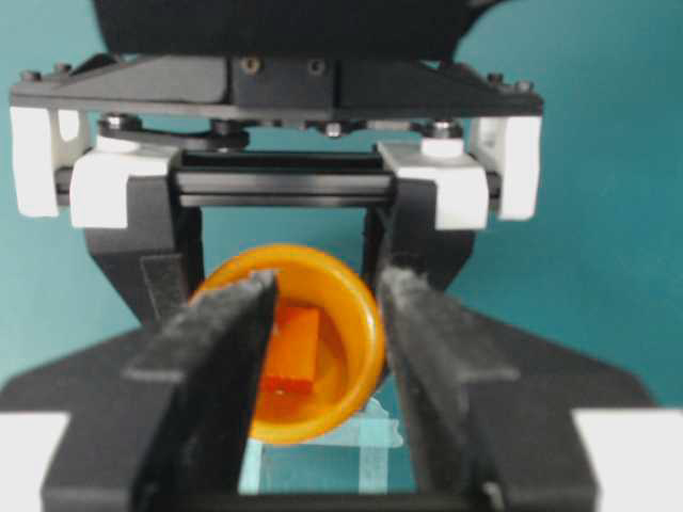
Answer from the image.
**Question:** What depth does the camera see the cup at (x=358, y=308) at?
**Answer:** 20.0cm

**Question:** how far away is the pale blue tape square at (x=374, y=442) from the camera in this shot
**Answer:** 29.5cm

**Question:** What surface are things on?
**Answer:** They are on a plain teal surface.

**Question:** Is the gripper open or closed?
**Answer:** Open

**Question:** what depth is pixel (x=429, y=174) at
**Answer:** 17.9cm

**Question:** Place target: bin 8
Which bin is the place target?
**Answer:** Bin 8

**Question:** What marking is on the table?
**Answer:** Strips of pale blue tape mark an outline on the table.

